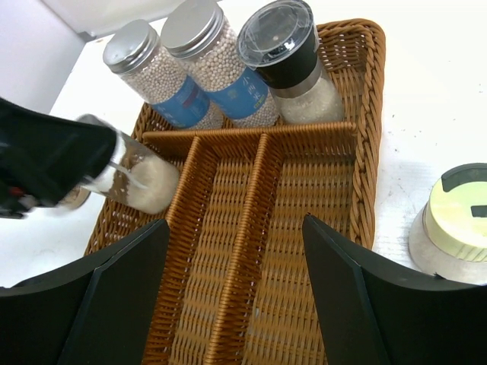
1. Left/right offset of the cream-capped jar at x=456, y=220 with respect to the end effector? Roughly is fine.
0.12 m to the right
